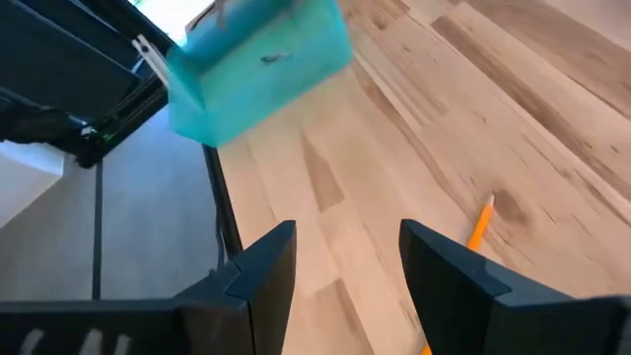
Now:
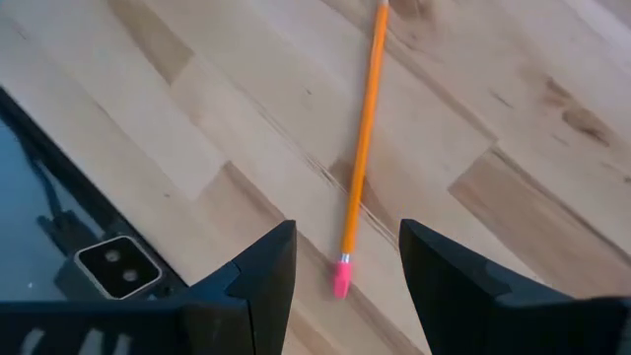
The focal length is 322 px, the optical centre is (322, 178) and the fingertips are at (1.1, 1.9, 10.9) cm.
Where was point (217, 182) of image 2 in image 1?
[327, 290]
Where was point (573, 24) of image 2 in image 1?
out of view
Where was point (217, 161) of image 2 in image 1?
[333, 275]
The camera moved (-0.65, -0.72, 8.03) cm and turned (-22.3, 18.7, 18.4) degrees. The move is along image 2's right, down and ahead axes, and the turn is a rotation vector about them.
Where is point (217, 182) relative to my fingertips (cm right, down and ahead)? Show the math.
Match in image 1: (327, 290)
Lens distortion: small
Corrected for the turn = (327, 290) rotated by (22.3, -18.7, -18.4) degrees = (237, 173)
Shift in x = 237 − 217 = 20 px
Pixels from centre = 237 − 322 = -85 px
Depth = (focal length × move right − pixels from centre × move ahead) ÷ shift = (322 × (-0.65) − (-85) × 8.03) ÷ 20 = (-209.3 − (-682.55)) ÷ 20 = 473.25 ÷ 20 = 23.7 cm
Right of the camera = (x − centre x) × depth ÷ focal length = (217 − 322) × 23.7 ÷ 322 = -7.7 cm
Down from the camera = (y − centre y) × depth ÷ focal length = (182 − 178) × 23.7 ÷ 322 = 0.3 cm
From the fingertips = (right, down, depth) − fingertips = (-7.7, 0.3, 23.7) − (1.1, 1.9, 10.9) = (-8.8, -1.6, 12.8) cm
Between the fingers? no
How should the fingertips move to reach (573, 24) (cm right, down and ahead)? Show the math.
Match in image 1: out of view, so can't triangulate
Estimated depth ≈ 18.1 cm
Right of the camera ≈ 14.3 cm
Down from the camera ≈ -8.8 cm
From the fingertips = (right, down, depth) − fingertips = (14.3, -8.8, 18.1) − (1.1, 1.9, 10.9) = (13.2, -10.7, 7.2) cm
Between the fingers? no
